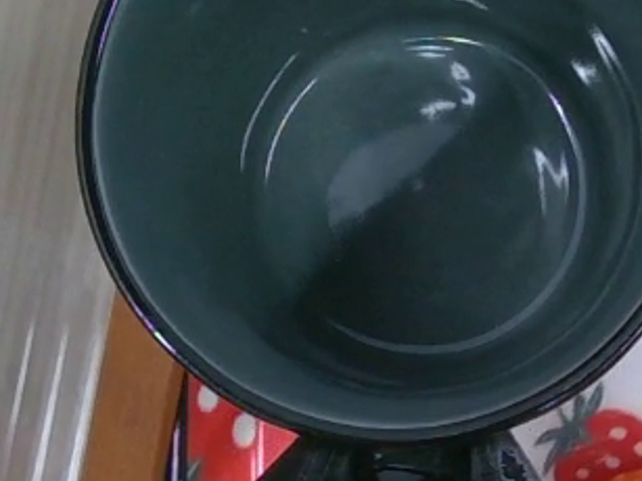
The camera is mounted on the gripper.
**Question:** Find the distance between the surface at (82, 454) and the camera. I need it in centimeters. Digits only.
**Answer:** 27.2

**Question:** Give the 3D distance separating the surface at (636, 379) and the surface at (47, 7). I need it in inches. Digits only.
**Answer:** 8.0

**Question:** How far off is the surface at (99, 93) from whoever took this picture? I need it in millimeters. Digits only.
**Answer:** 124

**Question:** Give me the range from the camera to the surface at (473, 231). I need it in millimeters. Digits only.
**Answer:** 155

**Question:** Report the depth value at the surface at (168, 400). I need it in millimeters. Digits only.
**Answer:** 246

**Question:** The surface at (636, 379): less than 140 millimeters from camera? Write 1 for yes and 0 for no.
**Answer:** 0

